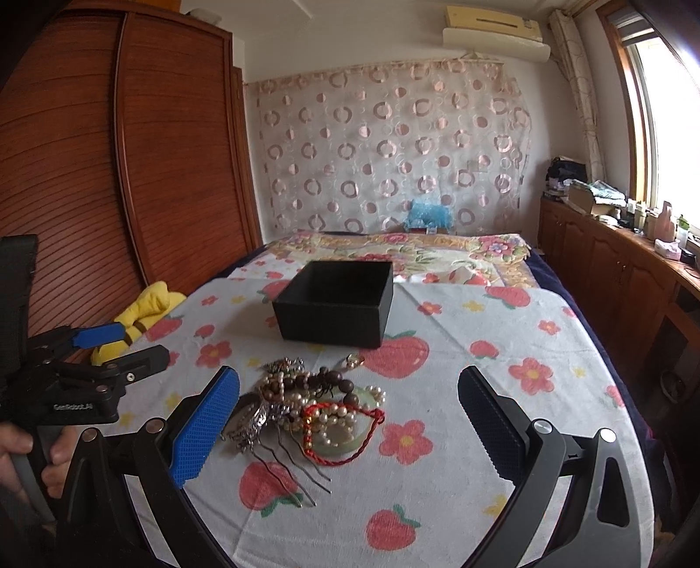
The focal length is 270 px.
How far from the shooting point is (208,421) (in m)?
0.078

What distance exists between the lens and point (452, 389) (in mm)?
237

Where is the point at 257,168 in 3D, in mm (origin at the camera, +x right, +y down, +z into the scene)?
(-825, -1143, 2163)

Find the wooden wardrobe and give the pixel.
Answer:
(131, 166)

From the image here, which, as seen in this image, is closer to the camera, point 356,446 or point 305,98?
point 356,446

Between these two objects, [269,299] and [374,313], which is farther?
[269,299]

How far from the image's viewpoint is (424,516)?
13.5 centimetres

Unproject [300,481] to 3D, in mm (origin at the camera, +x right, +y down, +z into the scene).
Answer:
(-37, 145, 170)

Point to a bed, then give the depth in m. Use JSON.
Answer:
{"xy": [394, 249], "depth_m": 1.362}

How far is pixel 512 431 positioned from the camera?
0.203ft

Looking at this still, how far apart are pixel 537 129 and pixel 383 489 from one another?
96.03 inches

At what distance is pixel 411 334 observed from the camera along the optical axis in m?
0.320

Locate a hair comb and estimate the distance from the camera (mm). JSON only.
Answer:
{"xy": [285, 463], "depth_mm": 185}

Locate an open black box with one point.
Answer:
[335,304]

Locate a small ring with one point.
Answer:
(355,361)

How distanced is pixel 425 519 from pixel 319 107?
2.388 metres

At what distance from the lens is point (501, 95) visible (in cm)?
139.7

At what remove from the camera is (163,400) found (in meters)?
0.243

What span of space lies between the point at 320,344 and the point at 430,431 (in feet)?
0.556

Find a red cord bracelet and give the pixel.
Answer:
(346, 431)

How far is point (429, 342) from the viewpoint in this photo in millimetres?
304

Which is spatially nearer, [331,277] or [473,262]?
[331,277]

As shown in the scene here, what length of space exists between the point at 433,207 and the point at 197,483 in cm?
218.8
